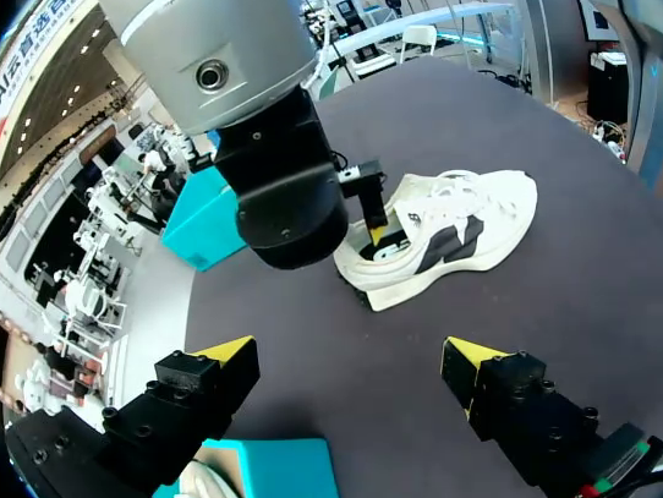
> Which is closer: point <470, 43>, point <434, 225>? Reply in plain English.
Looks like point <434, 225>.
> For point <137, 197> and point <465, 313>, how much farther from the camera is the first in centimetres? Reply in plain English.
Just about 417.1 centimetres.
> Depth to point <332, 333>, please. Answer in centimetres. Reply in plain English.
Estimated at 34.7 centimetres.
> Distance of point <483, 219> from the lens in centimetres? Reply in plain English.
25.7 centimetres, roughly.
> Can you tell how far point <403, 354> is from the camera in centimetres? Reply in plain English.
Its depth is about 28.5 centimetres.
